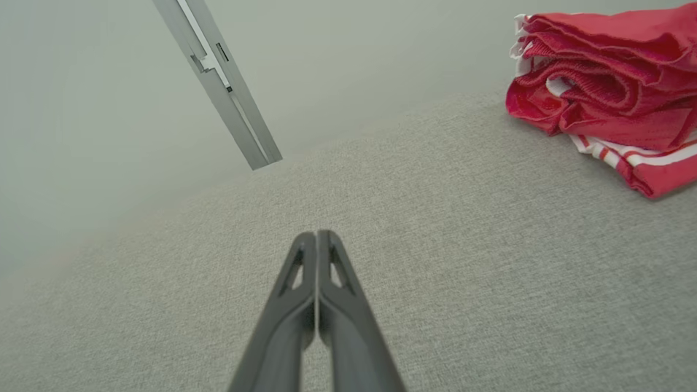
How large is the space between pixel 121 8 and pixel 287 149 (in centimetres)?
40.5

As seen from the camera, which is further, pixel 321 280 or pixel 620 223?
pixel 620 223

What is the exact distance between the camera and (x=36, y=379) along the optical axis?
0.872 ft

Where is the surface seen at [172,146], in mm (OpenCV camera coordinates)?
(-389, -110, 755)

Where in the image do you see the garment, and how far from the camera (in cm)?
(646, 84), 22.1 cm

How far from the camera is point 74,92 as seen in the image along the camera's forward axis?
0.668m

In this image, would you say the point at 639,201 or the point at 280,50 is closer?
the point at 639,201

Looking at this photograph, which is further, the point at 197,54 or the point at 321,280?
the point at 197,54

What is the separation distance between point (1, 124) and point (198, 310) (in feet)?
2.605

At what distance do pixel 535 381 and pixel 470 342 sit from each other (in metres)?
0.032

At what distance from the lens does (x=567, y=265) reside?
0.211 m

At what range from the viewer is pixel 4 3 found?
57.0cm

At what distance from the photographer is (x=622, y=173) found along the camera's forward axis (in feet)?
0.790

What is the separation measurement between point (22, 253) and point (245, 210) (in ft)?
3.043

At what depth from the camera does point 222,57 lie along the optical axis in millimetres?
675

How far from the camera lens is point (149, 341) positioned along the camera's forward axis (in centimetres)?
25.8

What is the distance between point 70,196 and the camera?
787 mm

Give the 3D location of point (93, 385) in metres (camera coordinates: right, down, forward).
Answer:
(-0.193, 0.145, 0.241)
